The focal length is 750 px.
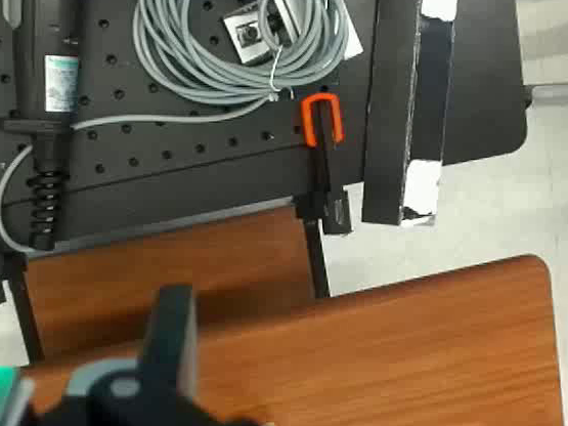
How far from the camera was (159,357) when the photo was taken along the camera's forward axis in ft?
0.41

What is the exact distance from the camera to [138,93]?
1.783 feet

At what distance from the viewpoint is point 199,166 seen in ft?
1.84

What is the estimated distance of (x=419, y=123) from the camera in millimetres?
567

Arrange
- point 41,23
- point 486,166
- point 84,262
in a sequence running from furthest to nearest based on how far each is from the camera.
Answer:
point 486,166
point 84,262
point 41,23

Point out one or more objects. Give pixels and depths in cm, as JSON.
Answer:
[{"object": "black perforated platform", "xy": [193, 164], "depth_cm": 56.0}, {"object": "black bar", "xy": [412, 40], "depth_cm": 55.6}, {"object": "table", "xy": [419, 369], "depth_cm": 61.1}]

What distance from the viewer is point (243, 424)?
0.318 ft

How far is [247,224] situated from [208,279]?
71mm

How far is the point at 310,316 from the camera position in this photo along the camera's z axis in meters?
0.59

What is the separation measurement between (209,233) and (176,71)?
284 mm

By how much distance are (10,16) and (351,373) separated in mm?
365

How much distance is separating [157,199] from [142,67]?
98 millimetres

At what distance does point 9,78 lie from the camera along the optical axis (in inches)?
20.71

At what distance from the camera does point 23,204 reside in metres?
0.55

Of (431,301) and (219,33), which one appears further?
(431,301)

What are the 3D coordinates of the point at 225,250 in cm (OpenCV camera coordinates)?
(-6.2, 4.0, 79.2)

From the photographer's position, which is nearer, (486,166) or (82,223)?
(82,223)

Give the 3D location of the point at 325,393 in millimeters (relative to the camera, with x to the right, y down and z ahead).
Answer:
(33, 145, 600)
